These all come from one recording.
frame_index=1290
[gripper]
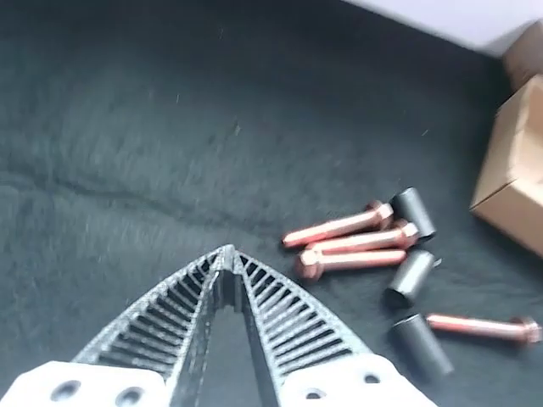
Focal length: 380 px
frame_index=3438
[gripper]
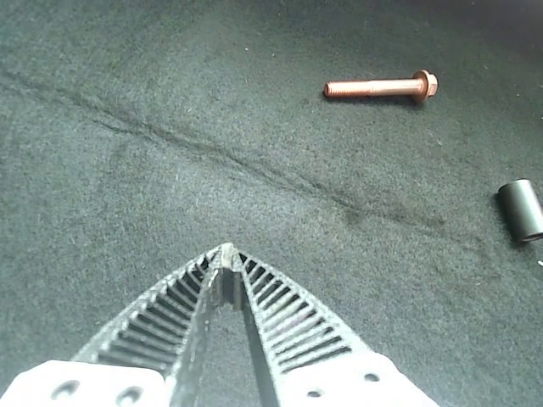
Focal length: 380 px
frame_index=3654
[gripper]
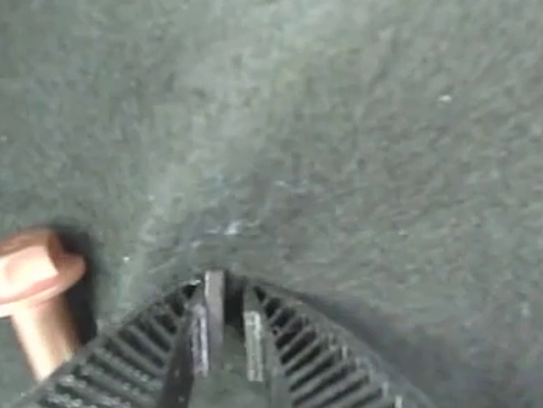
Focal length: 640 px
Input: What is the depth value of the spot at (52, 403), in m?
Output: ~0.086 metres
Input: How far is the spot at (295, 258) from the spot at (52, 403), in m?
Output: ~0.055 metres
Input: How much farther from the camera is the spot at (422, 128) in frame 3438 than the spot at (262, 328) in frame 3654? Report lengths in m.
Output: 0.134 metres
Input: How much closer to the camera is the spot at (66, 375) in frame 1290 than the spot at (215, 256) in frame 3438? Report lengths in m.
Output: 0.049 metres
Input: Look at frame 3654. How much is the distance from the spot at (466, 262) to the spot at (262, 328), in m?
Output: ~0.041 metres
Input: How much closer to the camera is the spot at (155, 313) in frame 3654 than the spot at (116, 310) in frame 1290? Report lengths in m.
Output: 0.062 metres
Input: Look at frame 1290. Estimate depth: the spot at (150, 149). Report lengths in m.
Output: ~0.215 metres
